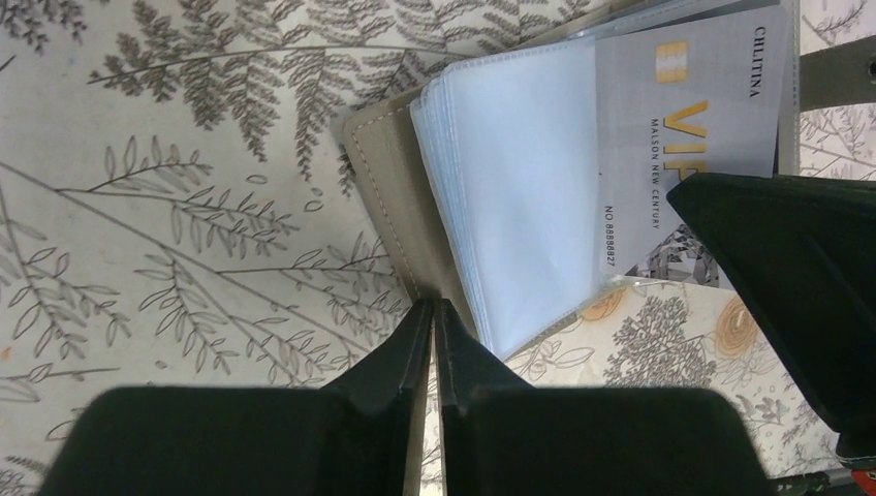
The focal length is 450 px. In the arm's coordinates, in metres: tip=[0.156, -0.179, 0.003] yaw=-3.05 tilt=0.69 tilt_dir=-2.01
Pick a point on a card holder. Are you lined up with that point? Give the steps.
Card holder: at (384, 196)
Spot straight below the gripper: (429, 303)
Offset right in the image ≈ -0.015 m
Offset up in the image ≈ 0.038 m
Image right, in the arm's axes = (cos(yaw), sin(yaw)) = (cos(-3.05), sin(-3.05)) = (-0.996, -0.091)
Image up, in the arm's axes = (-sin(yaw), cos(yaw)) = (0.091, -0.996)
Move = offset right × image right + offset up × image up = -0.015 × (-0.996, -0.091) + 0.038 × (0.091, -0.996) = (0.018, -0.036) m
Goal = tip + move = (0.156, -0.179) + (0.018, -0.036) = (0.174, -0.215) m
Distance to move = √(0.018² + (-0.036)²) = 0.040 m
Lined up (within 0.02 m)? 0.040 ≥ 0.02, so no
